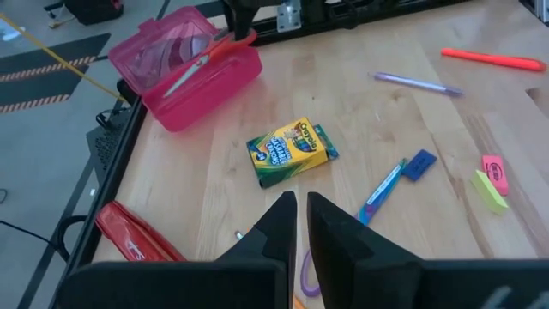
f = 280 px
To line the hand up with the purple pen seen at [449, 90], how far left or right, and how far up or down in metres?
Right: 0.242 m, then up: 0.009 m
lateral delta fingertips to the pink eraser seen at [492, 162]
(in metres)
Right: 0.243 m
The distance from the gripper fingertips to the blue eraser seen at [424, 159] is what in metres?
About 0.294 m
Is the green-yellow crayon box seen at [294, 148] on the gripper's line, within 0.032 m?
No
Looking at this frame, should the TCP go left to align with the yellow-green eraser seen at [496, 204]?
No
What advance is still needed to bring the fingertips level with the pink eraser seen at [492, 162] in metres?
About 0.205 m
